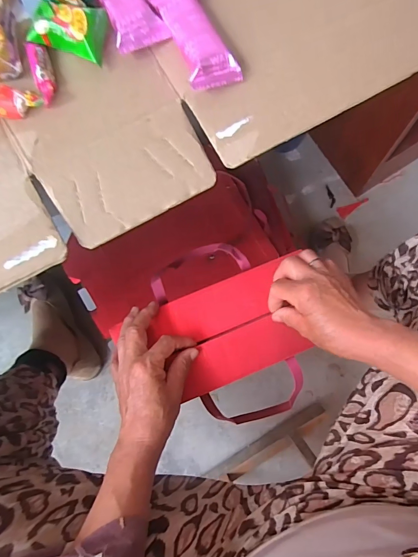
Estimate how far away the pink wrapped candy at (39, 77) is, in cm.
29.4
